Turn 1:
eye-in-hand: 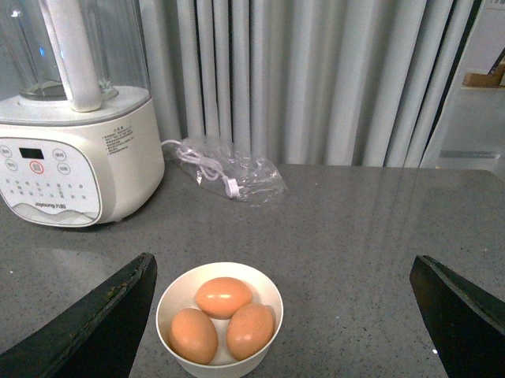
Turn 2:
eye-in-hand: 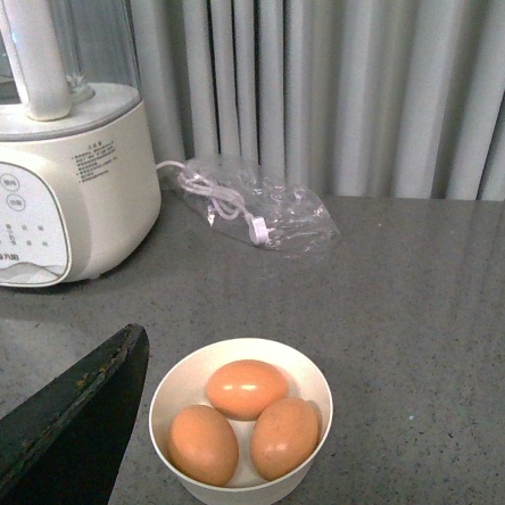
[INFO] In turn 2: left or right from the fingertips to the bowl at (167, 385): Left
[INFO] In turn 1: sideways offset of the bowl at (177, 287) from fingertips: Left by 86 millimeters
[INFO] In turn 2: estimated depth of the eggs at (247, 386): 316 millimeters
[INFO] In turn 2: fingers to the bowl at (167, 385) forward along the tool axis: 142 millimeters
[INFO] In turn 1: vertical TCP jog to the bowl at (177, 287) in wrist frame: Down by 176 millimeters
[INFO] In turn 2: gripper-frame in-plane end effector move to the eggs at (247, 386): Left by 36 millimeters, down by 179 millimeters
